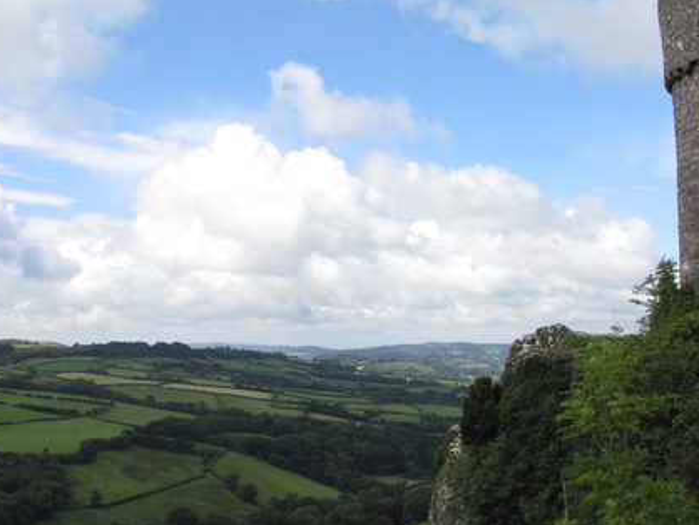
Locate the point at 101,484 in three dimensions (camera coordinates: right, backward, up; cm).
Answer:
(-3338, -7588, -2979)

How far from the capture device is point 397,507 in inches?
3063

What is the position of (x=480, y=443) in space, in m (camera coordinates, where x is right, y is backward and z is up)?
(5.29, -23.73, -7.41)

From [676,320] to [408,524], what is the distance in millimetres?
62564

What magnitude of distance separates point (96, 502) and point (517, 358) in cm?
6742

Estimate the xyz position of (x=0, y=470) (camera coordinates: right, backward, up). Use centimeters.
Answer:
(-4463, -7184, -2667)

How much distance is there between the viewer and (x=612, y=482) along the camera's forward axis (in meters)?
12.6

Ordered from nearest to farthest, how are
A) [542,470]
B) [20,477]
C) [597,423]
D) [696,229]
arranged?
[597,423] → [696,229] → [542,470] → [20,477]

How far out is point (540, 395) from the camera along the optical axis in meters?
22.3

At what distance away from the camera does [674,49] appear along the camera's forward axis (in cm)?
1827

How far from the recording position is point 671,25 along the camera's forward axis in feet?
60.4

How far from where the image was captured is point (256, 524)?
218 ft

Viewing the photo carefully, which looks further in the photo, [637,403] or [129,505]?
[129,505]

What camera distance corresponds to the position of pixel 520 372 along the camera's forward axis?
2357 centimetres

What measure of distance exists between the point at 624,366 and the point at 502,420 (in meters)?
9.66

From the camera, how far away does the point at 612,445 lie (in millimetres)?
14443

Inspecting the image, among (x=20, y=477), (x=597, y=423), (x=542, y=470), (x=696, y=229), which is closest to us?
(x=597, y=423)

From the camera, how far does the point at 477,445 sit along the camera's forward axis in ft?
78.2

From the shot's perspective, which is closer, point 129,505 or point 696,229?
point 696,229

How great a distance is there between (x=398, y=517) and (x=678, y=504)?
71990mm

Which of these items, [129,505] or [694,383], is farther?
[129,505]

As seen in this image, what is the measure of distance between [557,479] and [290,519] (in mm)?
56456

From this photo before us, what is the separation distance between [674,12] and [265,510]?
66771 millimetres
